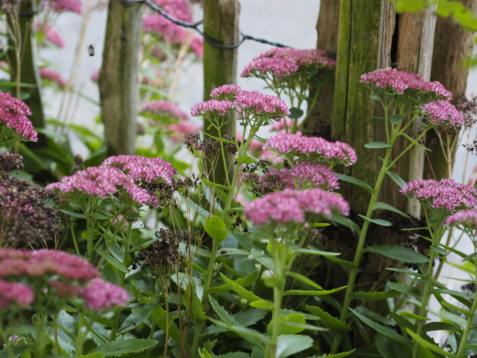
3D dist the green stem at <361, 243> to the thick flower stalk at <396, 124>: 0.140m
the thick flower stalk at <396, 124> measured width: 0.097m
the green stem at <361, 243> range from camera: 0.818m
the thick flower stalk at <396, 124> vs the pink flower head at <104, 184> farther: the thick flower stalk
